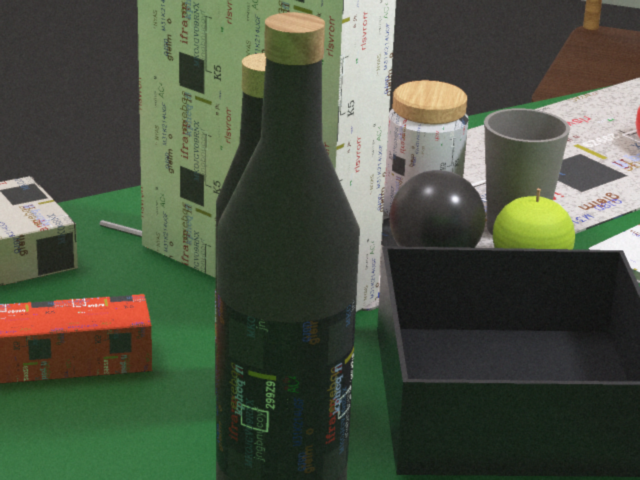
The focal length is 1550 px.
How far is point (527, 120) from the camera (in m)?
1.234
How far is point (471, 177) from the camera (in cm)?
133.2
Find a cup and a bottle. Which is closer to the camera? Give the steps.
Cup: pixel (521, 159), depth ≈ 118.4 cm
Bottle: pixel (286, 283), depth ≈ 79.8 cm
Compare the depths: 79.8 < 118.4
Answer: bottle
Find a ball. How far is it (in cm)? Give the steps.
Location: (437, 212)
Edges: (391, 207), (484, 209)
Apparent size = √((484 - 391)² + (209 - 207)²) = 93 px
Actual size ≈ 6.9 cm
Depth = focal length × actual size / apparent size = 1550 × 6.9 / 93 = 115.0 cm
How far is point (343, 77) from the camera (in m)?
1.012
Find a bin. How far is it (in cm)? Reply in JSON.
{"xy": [511, 339], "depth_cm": 109.0}
